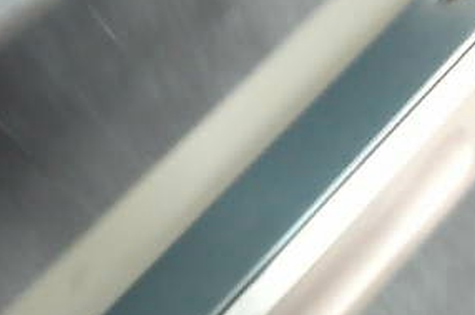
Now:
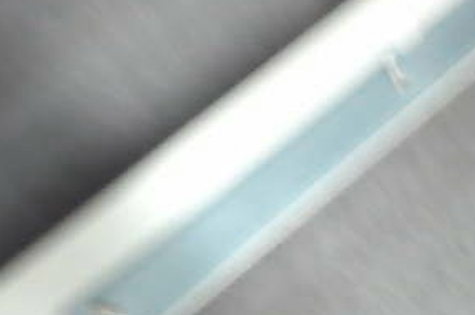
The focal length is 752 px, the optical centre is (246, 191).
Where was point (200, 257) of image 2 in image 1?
out of view
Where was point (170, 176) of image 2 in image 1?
out of view
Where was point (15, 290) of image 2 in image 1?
out of view
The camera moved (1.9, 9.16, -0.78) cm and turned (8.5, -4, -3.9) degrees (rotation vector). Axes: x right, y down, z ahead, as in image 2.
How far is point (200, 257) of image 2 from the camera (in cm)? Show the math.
In image 1: out of view, so can't triangulate
Depth by eye ≈ 21.9 cm
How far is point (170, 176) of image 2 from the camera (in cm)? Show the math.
In image 1: out of view, so can't triangulate
Depth by eye ≈ 22.6 cm
